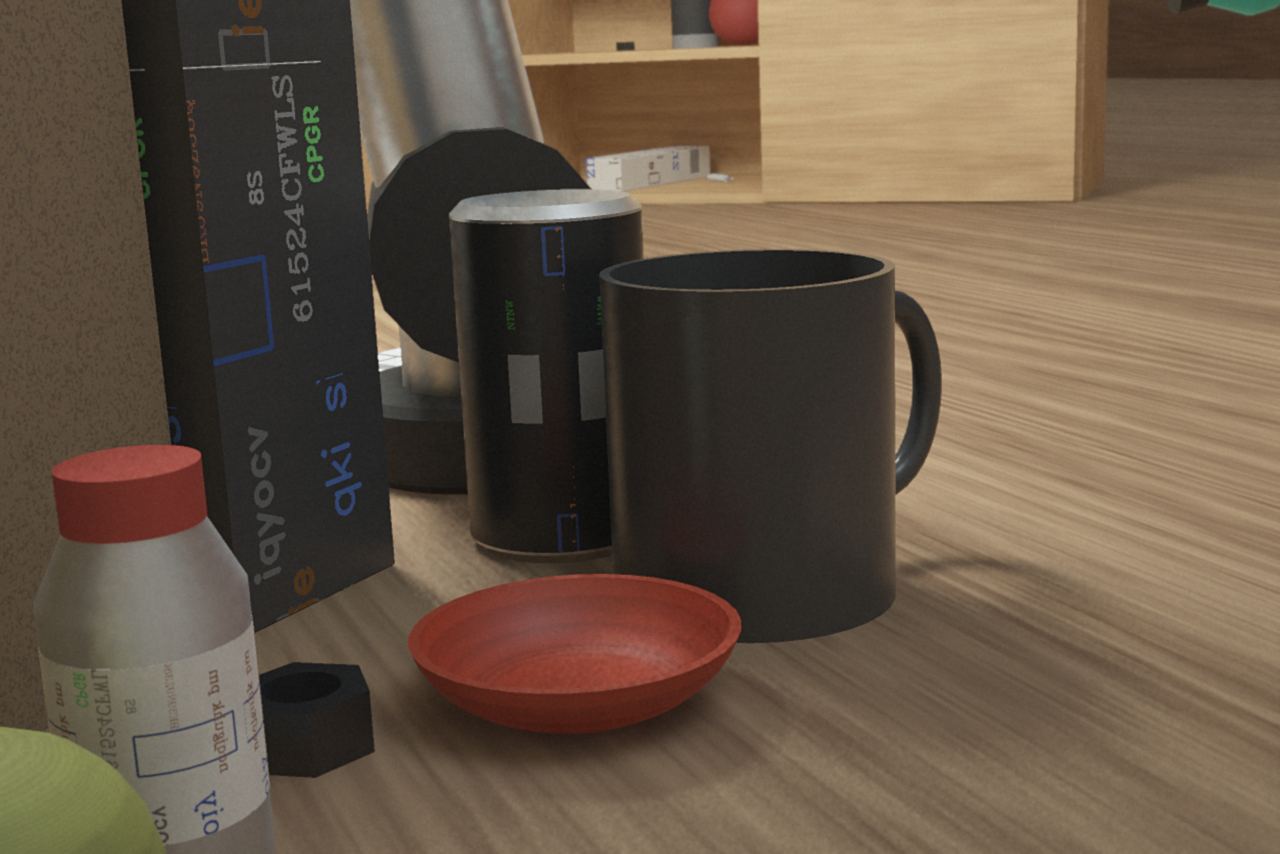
[INFO] the can at 537,366 camera depth: 53.4 cm.
[INFO] depth to the spot at 70,432: 43.8 cm.
[INFO] the nut at 317,723 ↔ the spot at 1267,223 distance: 117.7 cm.
[INFO] the bowl at 575,650 depth from viewpoint: 46.1 cm.
[INFO] the spot at 1267,223 observed depth: 137.1 cm.
[INFO] the nut at 317,723 vs the bottle at 156,647 farther: The nut.
[INFO] distance from camera to the spot at 1045,363: 84.6 cm.
